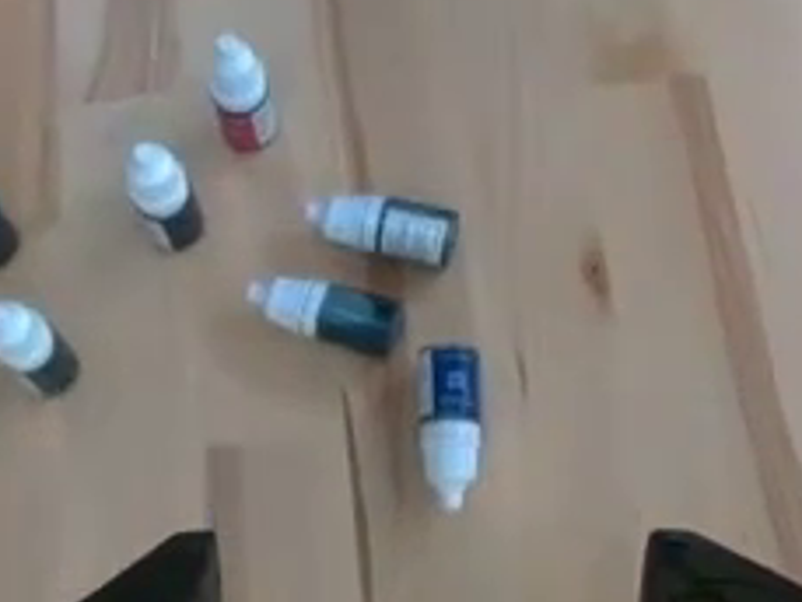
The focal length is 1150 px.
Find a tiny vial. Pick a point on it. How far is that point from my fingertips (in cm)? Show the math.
Where the fingertips would meet: at (457, 593), depth ≈ 10.9 cm
Tiny vial: at (327, 313), depth ≈ 34.5 cm
Ahead = object depth − fingertip depth = 34.5 − 10.9 = 23.6 cm
Right of the fingertips ≈ -1.6 cm
Down from the fingertips ≈ -4.4 cm
Straight-line distance = √(ahead² + right² + down²) = √(23.6² + (-1.6)² + (-4.4)²) = 24.1 cm
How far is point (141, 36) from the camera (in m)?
0.402
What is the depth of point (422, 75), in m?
0.389
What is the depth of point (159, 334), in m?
0.365
